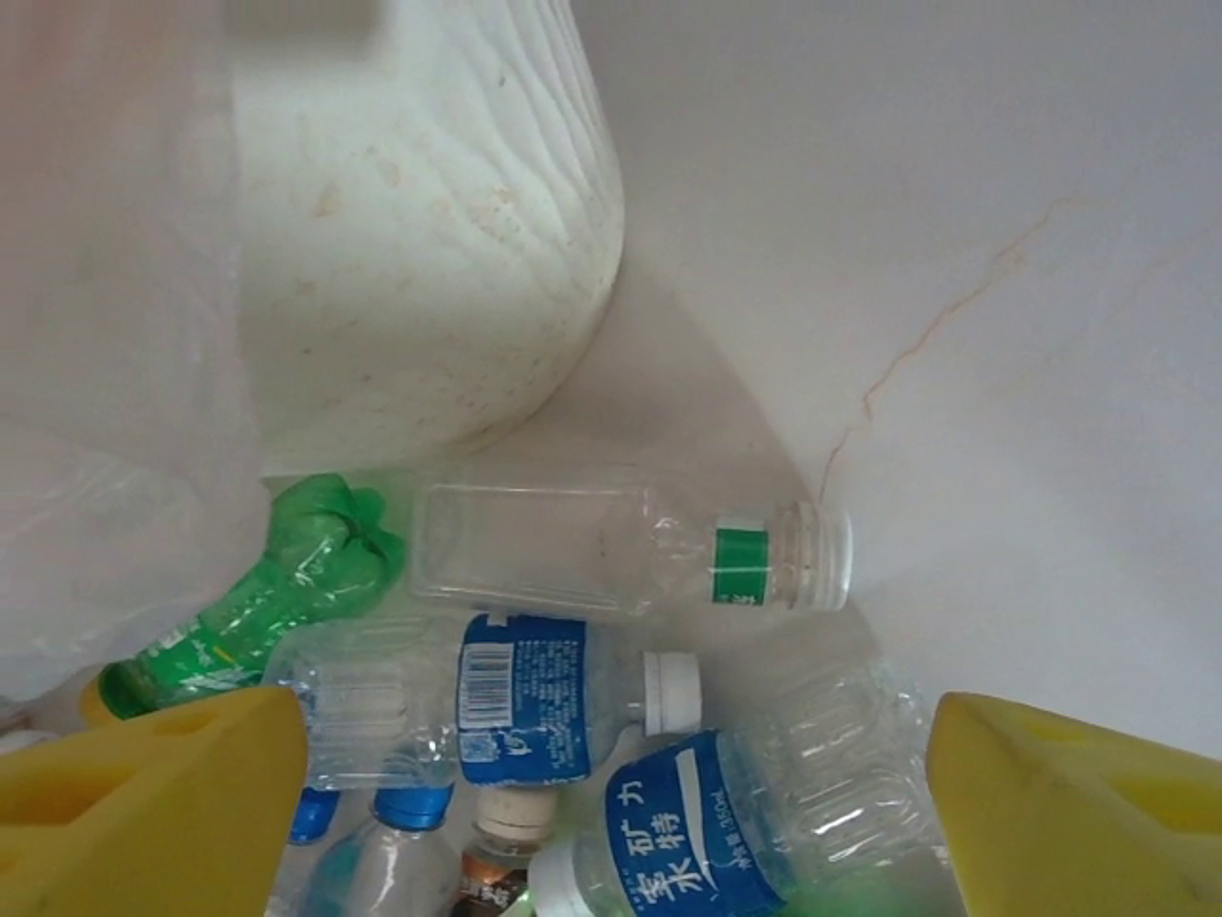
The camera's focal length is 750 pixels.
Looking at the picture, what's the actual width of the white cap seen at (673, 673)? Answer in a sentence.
The span of the white cap seen at (673, 673) from edge to edge is 2.0 cm.
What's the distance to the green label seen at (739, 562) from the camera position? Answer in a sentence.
Looking through the camera, the green label seen at (739, 562) is about 26.6 cm away.
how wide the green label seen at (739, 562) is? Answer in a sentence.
The real width of the green label seen at (739, 562) is roughly 1.9 cm.
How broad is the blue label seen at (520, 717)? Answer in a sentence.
The width across the blue label seen at (520, 717) works out to 4.5 cm.
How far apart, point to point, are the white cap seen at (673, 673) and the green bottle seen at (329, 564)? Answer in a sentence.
The vector from the white cap seen at (673, 673) to the green bottle seen at (329, 564) has a length of 14.0 cm.
